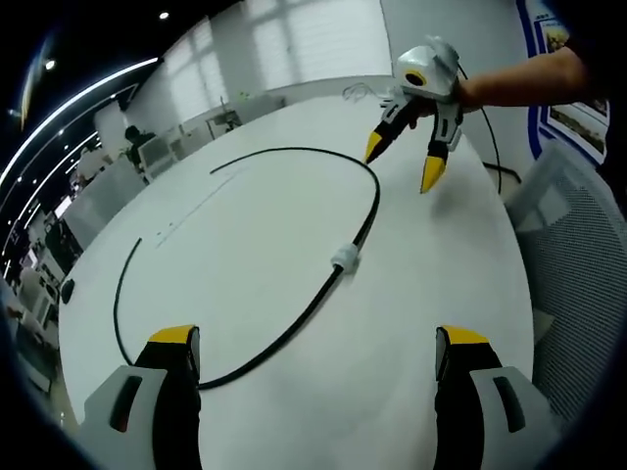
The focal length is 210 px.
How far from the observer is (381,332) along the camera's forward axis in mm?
161

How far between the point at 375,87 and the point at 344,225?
2.321 meters

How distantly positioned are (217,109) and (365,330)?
378.7 cm

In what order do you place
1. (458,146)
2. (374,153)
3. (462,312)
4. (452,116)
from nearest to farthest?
(462,312) → (452,116) → (374,153) → (458,146)

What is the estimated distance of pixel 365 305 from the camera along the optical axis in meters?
0.184

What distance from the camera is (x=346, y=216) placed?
0.284 meters

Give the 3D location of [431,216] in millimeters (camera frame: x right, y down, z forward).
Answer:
(158, -28, 253)

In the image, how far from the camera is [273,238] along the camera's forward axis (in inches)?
10.90

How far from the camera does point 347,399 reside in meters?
0.123

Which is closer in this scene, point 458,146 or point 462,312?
point 462,312

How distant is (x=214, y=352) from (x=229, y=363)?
0.92 inches

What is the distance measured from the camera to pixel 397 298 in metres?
0.182

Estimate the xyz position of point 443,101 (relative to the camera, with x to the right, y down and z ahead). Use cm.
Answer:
(16.1, -17.3, 18.5)

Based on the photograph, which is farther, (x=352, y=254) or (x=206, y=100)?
(x=206, y=100)

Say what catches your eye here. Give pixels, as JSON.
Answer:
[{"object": "long black cable", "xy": [293, 149]}]

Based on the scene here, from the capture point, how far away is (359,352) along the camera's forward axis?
152 millimetres

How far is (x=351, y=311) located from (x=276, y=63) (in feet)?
9.642

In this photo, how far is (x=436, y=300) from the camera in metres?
0.170
